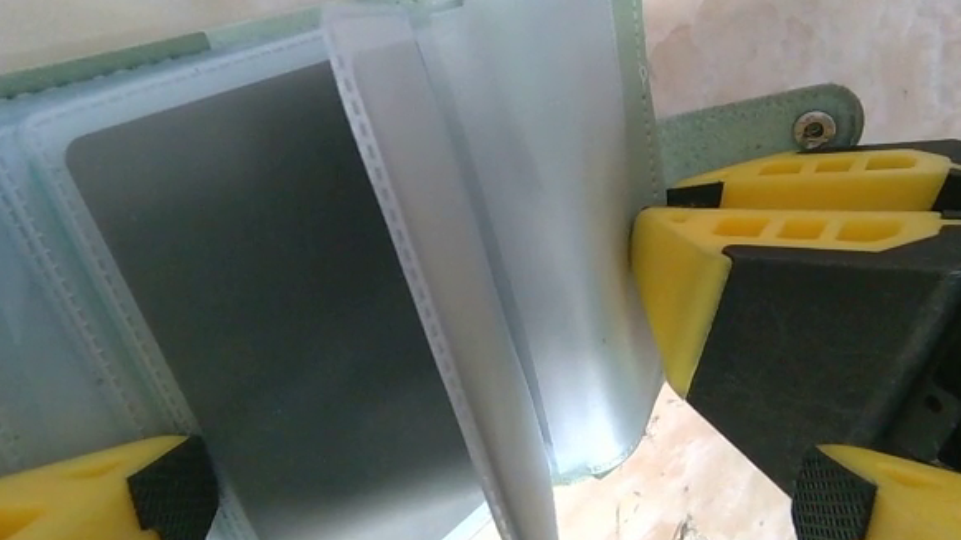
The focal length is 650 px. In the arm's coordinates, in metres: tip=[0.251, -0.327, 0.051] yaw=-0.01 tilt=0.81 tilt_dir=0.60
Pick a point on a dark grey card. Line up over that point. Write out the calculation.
Dark grey card: pixel (261, 331)
Spot straight below the gripper: (496, 470)
Error right in the picture ~ -0.025 m
Error up in the picture ~ 0.020 m
Picture right, in the arm's axes = (cos(yaw), sin(yaw)) = (cos(-0.01), sin(-0.01)) = (1.000, -0.010)
Picture up, in the arm's axes = (-sin(yaw), cos(yaw)) = (0.010, 1.000)
Move = error right * picture right + error up * picture up = -0.025 * (1.000, -0.010) + 0.020 * (0.010, 1.000) = (-0.025, 0.020) m
Goal = tip + move = (0.251, -0.327) + (-0.025, 0.020) = (0.226, -0.307) m
Distance to move = sqrt((-0.025)**2 + 0.020**2) = 0.032 m
Lined up before moving (within 0.02 m)? 0.032 >= 0.02, so no
